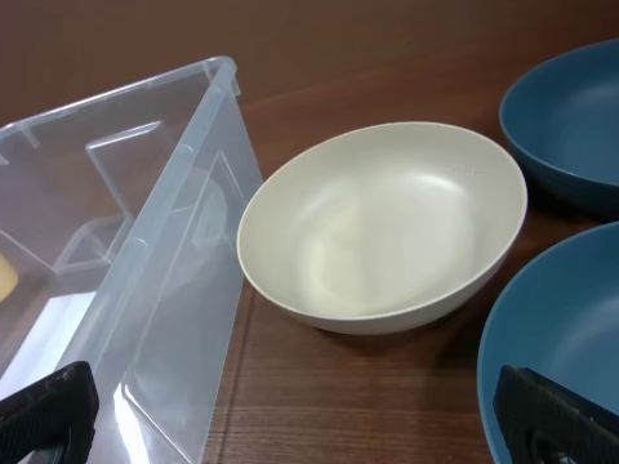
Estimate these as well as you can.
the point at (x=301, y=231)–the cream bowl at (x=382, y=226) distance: 67 millimetres
